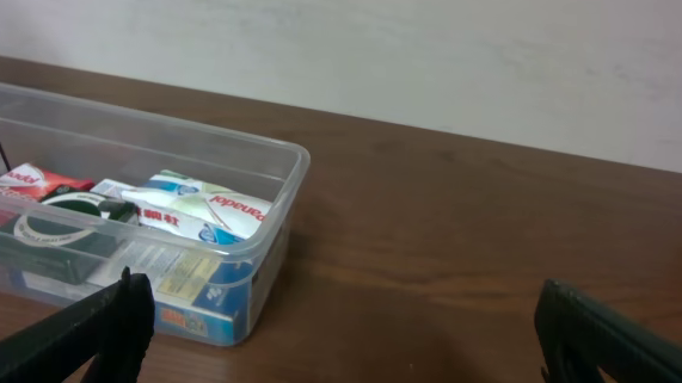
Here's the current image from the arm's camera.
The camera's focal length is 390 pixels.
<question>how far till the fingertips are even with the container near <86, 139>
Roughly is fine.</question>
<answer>~25 cm</answer>
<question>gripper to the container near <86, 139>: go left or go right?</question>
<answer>Left</answer>
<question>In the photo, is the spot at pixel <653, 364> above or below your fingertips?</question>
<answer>Below</answer>
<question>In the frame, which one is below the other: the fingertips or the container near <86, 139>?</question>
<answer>The fingertips</answer>
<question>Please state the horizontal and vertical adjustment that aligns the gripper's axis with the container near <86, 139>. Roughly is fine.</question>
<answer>23 cm to the left; 5 cm down</answer>
